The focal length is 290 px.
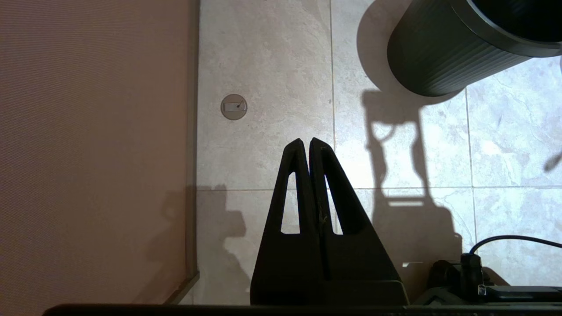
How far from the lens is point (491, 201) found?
24.18 inches

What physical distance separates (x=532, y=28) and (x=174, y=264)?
75.0cm

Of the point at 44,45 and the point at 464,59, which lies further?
the point at 464,59

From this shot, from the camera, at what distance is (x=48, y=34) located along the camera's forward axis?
24.7cm

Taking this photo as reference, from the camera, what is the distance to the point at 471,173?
0.620 meters

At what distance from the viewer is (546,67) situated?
0.642 meters

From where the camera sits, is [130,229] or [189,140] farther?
[189,140]

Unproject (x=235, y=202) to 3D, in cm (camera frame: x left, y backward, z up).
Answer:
(8.9, -61.8, -9.0)

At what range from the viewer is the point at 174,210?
0.521 meters

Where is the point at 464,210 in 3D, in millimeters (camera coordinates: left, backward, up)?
(-415, -613, -109)

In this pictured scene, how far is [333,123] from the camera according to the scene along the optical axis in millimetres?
632

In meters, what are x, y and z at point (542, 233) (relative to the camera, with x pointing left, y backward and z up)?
(-0.586, -0.607, -0.160)

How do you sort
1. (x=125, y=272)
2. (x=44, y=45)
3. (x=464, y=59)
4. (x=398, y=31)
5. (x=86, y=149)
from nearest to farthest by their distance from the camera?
(x=44, y=45)
(x=86, y=149)
(x=125, y=272)
(x=464, y=59)
(x=398, y=31)

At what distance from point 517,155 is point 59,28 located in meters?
0.832

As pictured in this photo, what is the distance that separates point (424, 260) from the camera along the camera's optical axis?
23.77 inches

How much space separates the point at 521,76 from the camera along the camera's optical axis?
0.640 meters

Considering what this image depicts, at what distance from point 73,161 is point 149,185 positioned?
0.526ft

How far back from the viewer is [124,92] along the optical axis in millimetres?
362

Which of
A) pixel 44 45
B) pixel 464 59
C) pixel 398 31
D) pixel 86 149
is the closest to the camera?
pixel 44 45

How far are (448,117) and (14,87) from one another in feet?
2.363

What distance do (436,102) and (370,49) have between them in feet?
0.637

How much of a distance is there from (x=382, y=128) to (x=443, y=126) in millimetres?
141

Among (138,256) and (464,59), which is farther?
(464,59)
